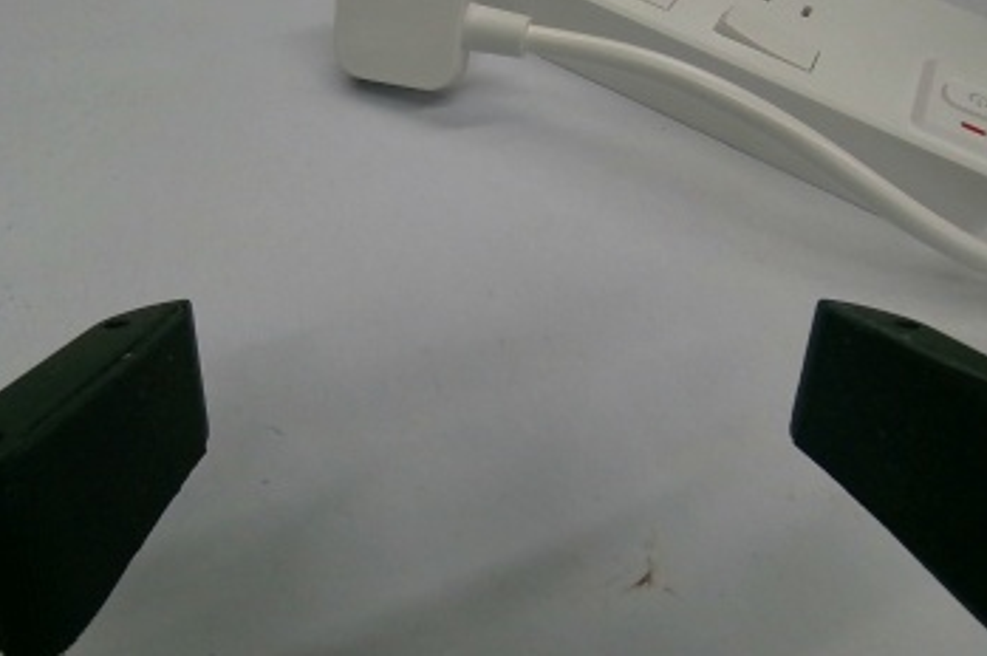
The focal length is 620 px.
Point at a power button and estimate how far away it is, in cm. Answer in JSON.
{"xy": [977, 100], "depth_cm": 17.1}
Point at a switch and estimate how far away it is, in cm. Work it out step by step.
Location: (742, 26)
Opposite edges: (726, 17), (816, 56)
Size in the image = √((816 − 726)² + (56 − 17)²) = 98 px
Physical size ≈ 2.8 cm
Depth = focal length × physical size ÷ size in the image = 620 × 2.8 ÷ 98 = 17.7 cm
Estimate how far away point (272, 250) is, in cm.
14.7
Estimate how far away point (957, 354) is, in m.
0.070
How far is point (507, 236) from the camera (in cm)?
15.8
